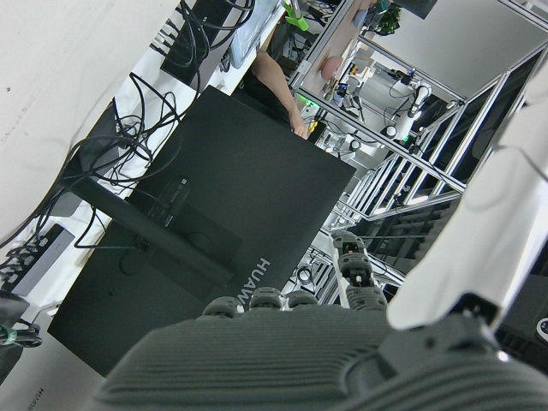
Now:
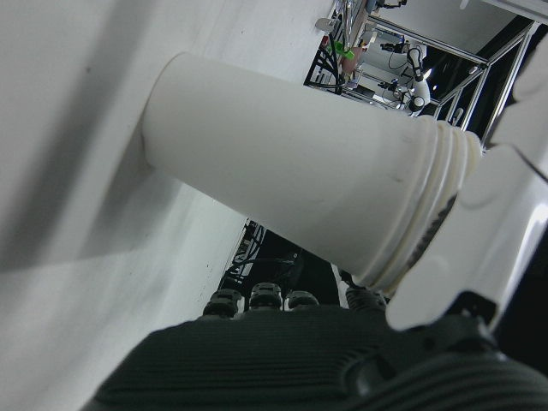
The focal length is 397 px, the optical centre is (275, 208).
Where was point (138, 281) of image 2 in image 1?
out of view
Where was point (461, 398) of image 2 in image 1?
on the gripper
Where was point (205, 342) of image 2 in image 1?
on the gripper
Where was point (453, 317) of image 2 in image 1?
on the gripper
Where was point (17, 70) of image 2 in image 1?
out of view
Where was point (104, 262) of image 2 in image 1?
out of view
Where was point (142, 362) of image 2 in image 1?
on the gripper
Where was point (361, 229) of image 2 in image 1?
out of view
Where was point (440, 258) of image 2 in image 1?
on the gripper
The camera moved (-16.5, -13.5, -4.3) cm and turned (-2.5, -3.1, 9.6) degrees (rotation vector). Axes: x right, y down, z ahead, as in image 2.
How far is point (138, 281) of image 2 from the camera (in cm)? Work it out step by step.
Match in image 1: out of view, so can't triangulate
Depth ≈ 22.7 cm
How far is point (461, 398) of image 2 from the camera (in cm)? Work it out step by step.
Match in image 1: it moves with the camera, so can't triangulate
Depth ≈ 6.2 cm
